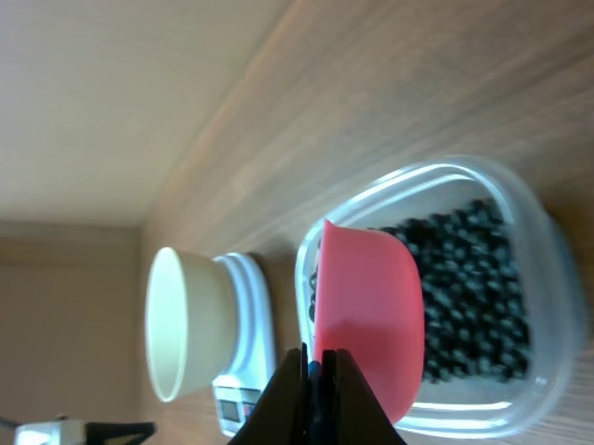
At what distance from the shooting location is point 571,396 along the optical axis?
0.615 ft

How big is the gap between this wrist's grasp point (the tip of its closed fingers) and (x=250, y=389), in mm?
381

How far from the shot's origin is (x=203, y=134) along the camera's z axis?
702 mm

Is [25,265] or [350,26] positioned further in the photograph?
[25,265]

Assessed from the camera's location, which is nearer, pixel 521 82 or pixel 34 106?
pixel 521 82

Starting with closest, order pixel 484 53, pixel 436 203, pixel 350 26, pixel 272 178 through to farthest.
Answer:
pixel 436 203 → pixel 484 53 → pixel 350 26 → pixel 272 178

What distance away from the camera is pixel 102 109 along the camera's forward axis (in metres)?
0.626

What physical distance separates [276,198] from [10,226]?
0.907 metres

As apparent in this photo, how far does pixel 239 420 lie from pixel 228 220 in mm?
260

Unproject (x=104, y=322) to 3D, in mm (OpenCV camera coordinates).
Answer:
(-510, 265, 1095)

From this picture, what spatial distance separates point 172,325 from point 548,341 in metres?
0.471

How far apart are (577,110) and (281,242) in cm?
30.8

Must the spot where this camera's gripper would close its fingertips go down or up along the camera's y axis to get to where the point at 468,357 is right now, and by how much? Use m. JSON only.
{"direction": "down", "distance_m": 0.032}

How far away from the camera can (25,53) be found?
1.643 feet

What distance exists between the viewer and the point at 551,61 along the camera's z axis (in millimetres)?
203

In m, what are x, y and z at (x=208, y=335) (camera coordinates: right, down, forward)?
(-0.086, 0.112, 0.402)

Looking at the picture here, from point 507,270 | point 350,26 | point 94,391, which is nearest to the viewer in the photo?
point 507,270

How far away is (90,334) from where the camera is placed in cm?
107.3

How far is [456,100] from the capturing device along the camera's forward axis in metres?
0.255

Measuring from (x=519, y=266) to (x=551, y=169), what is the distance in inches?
3.50

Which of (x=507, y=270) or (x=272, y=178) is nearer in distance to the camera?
(x=507, y=270)

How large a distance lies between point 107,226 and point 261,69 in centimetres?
82.0

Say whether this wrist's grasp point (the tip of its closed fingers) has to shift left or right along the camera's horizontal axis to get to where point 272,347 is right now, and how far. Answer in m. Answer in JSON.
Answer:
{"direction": "left", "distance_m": 0.030}

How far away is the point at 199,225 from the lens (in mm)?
690

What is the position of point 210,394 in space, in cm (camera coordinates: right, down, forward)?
(-12.8, 25.9, 60.9)

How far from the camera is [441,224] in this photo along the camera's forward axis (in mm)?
210

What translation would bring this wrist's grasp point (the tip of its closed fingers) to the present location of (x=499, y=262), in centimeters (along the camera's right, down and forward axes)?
(9.1, -1.5, 9.1)
